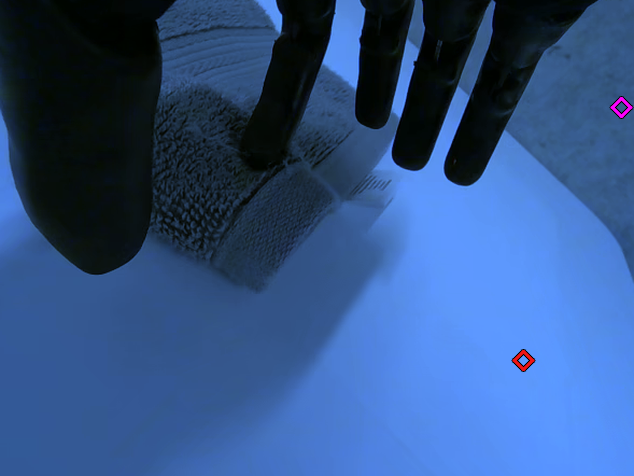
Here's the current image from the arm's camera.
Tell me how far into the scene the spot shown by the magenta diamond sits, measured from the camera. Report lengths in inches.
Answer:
around 20.4 in
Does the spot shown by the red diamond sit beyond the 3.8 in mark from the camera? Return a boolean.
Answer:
true
